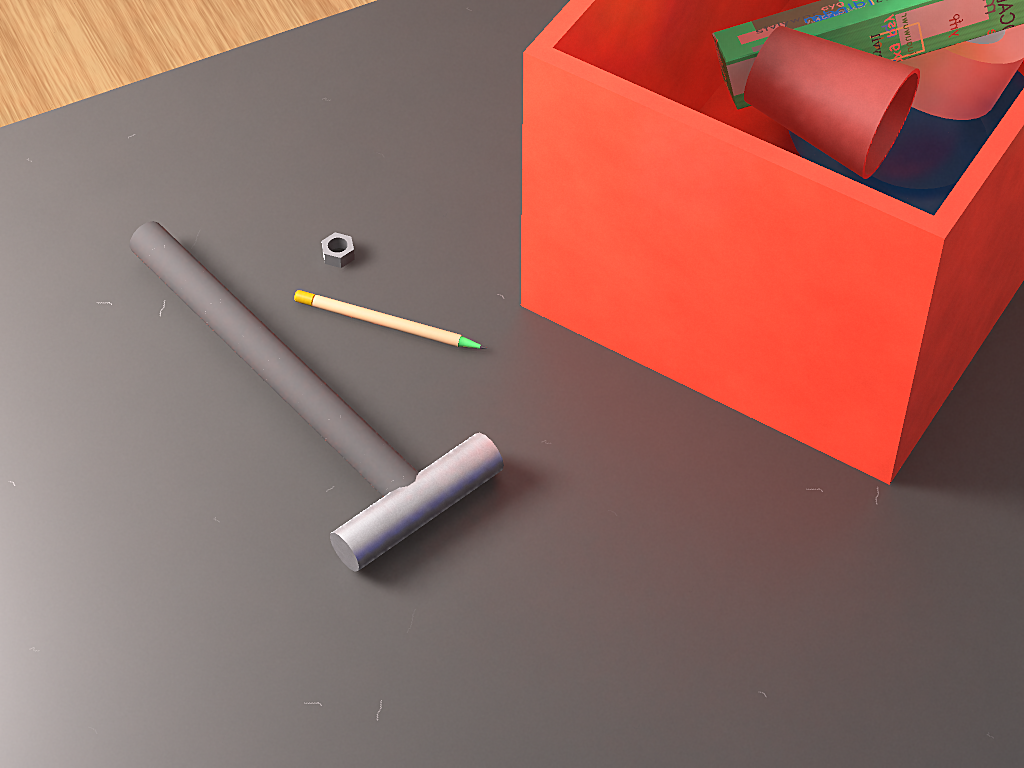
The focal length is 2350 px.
The nut at (340,256) appears at a camera distance of 1.50 m.
The distance from the camera to the pen at (384,320) is 1.47 m.
The hammer at (325,412) has a depth from the camera of 1.40 m.
The straight-line distance between the pen at (384,320) and the cup at (833,96) is 0.31 m.
Measured from the camera, the cup at (833,96) is 1.39 m away.
Along the camera's viewing axis, the surface at (887,158) is 1.56 m out.
